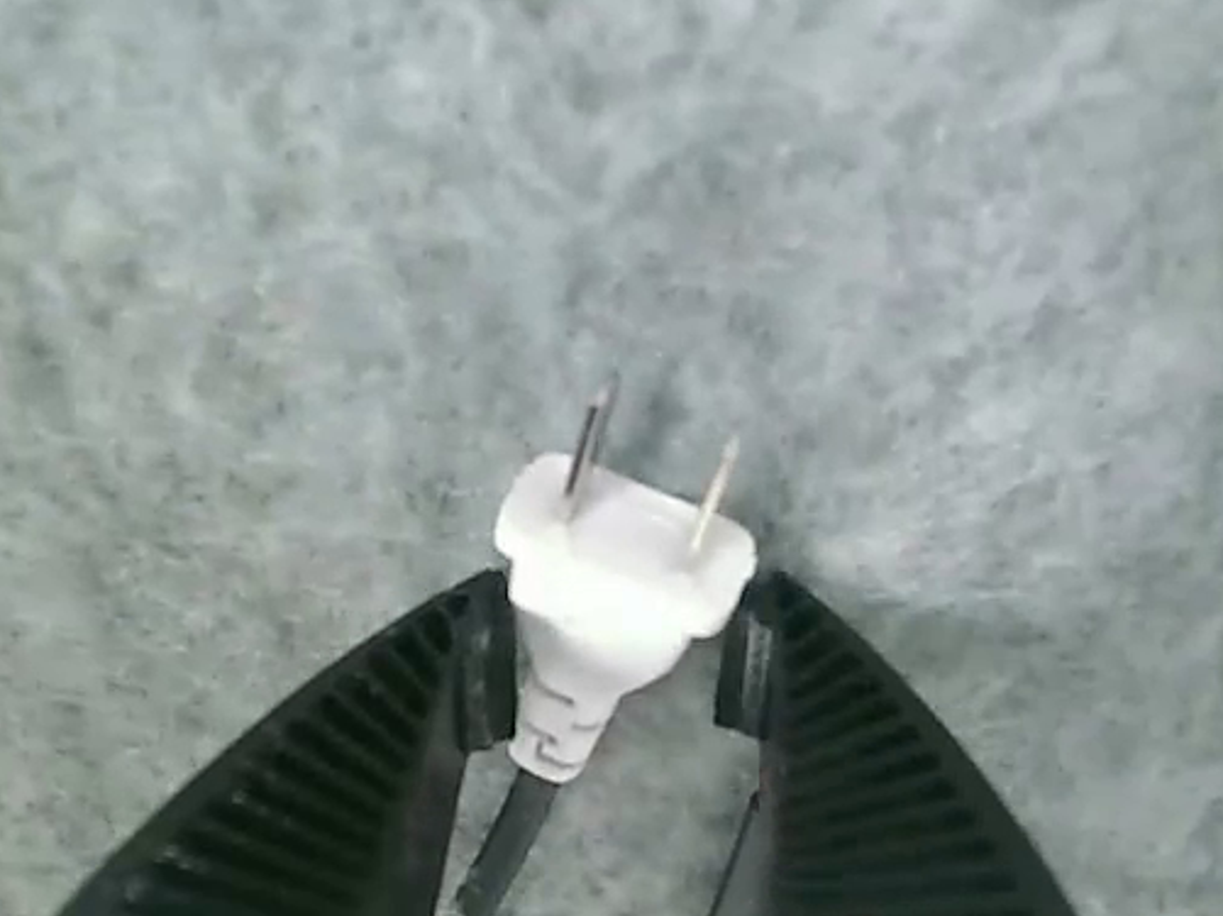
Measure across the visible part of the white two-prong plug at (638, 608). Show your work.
Physical span ≈ 2.2 cm
Edges: (518, 617), (735, 602)
Apparent span = √((735 − 518)² + (617 − 602)²) = 218 px
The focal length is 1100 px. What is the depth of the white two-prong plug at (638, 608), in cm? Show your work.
Distance from the camera = focal length × physical span ÷ apparent span = 1100 × 2.2 ÷ 218 = 11.1 cm
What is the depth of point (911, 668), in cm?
12.0
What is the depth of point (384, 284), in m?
0.107
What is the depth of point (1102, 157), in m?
0.094
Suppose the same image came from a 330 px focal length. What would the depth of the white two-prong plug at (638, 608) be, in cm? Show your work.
Distance from the camera = focal length × physical span ÷ apparent span = 330 × 2.2 ÷ 218 = 3.3 cm
